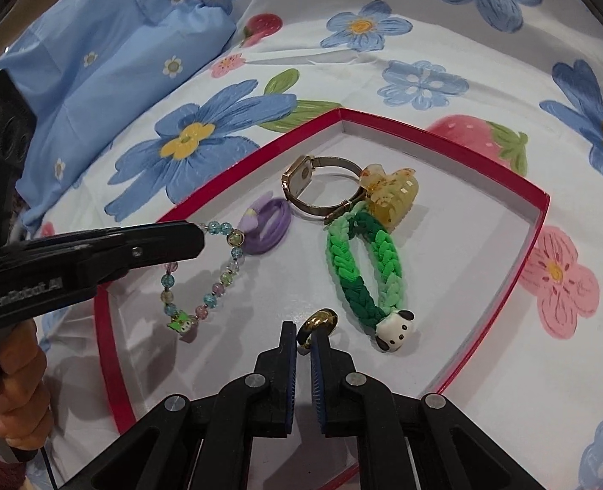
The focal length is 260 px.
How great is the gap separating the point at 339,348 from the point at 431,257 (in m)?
0.075

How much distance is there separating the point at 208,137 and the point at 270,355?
0.924ft

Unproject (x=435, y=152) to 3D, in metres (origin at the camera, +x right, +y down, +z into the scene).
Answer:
(0.107, -0.075, 0.181)

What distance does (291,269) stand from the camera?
0.160 meters

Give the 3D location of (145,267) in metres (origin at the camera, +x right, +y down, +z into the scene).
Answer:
(-0.129, 0.017, 0.188)

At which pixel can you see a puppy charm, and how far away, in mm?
(383, 292), 128 mm

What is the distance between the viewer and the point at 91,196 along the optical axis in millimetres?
283

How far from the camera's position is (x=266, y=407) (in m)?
0.067

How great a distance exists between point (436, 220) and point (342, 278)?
0.256ft

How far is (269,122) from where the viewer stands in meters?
0.266

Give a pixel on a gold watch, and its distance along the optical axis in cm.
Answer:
[300,179], 19.6 cm

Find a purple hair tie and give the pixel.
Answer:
(268,225)

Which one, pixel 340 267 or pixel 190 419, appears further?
pixel 340 267

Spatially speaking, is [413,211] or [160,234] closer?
[160,234]

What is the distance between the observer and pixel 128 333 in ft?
0.515

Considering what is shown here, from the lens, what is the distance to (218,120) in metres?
0.306

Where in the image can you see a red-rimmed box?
[541, 208]

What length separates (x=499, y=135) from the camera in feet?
0.562

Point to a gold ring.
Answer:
[319,322]

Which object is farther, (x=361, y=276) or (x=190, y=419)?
(x=361, y=276)

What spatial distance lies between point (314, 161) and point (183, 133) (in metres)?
0.229

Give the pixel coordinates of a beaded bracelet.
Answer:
[208, 276]

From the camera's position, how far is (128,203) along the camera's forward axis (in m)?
0.251
